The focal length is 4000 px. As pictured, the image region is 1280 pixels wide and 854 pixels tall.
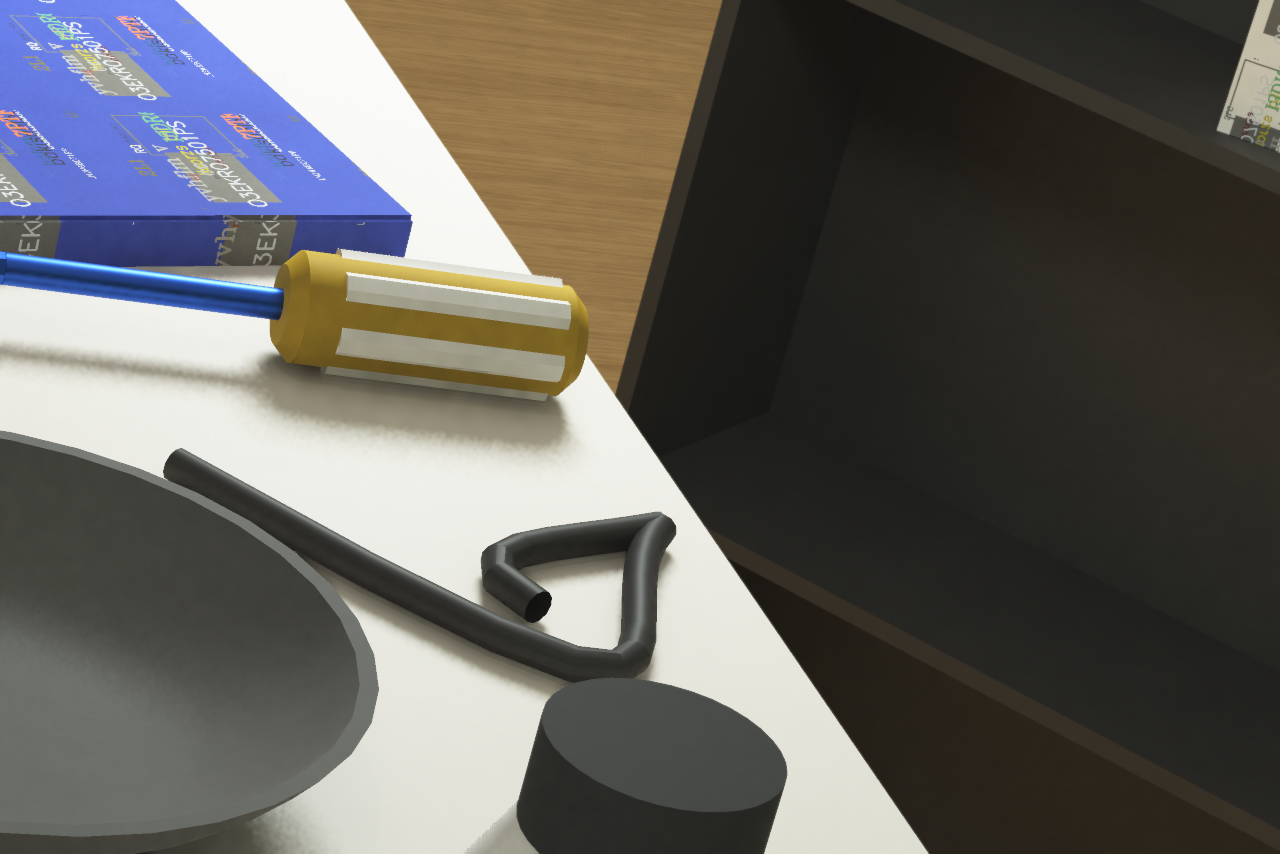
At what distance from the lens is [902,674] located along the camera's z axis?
83.58 inches

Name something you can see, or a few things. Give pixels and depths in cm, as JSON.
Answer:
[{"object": "screwdriver", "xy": [372, 316], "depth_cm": 74.7}]

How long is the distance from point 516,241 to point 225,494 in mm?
2393

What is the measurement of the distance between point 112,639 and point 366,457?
0.105 metres

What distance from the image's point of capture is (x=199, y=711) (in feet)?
2.030

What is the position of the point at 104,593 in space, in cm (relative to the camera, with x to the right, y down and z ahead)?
(-8.6, 2.7, 64.0)

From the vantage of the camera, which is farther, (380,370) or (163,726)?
(380,370)

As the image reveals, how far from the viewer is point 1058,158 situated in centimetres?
200.4

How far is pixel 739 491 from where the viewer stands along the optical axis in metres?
2.032

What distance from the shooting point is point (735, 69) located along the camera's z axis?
1.932 meters

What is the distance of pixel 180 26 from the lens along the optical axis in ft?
2.879

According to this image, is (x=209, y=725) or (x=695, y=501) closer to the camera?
(x=209, y=725)

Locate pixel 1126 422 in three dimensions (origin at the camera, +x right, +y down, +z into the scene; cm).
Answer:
(24.5, -0.2, 201.6)

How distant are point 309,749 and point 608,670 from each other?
0.086 meters

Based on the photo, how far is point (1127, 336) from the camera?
6.577 feet

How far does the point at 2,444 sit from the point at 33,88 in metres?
0.190

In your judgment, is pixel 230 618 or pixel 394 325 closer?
pixel 230 618

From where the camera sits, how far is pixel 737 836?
1.523 feet
